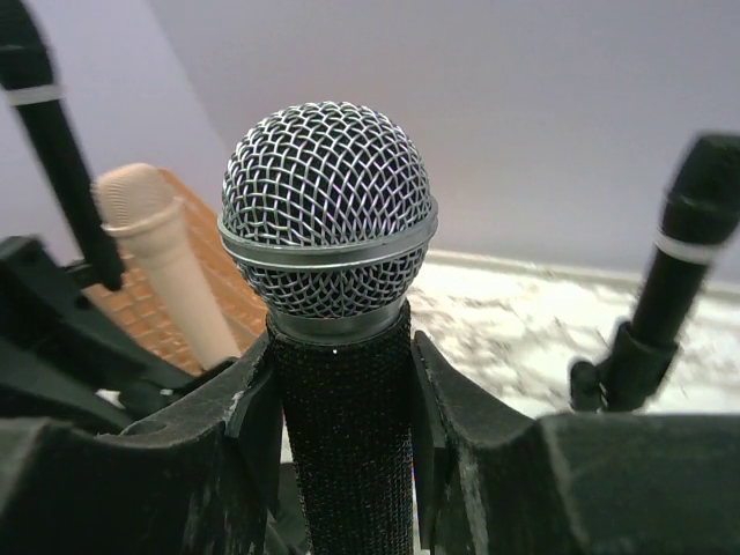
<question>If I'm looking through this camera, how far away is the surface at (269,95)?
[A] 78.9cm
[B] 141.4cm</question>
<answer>A</answer>
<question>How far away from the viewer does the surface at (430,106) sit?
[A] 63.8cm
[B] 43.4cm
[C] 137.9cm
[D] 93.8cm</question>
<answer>A</answer>
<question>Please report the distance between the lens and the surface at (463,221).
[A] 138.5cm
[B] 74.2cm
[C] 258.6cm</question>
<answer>B</answer>
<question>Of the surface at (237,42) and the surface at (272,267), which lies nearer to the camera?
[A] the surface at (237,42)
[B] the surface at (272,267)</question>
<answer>B</answer>
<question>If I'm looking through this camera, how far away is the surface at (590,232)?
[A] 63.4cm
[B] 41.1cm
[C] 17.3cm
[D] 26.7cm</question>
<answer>A</answer>
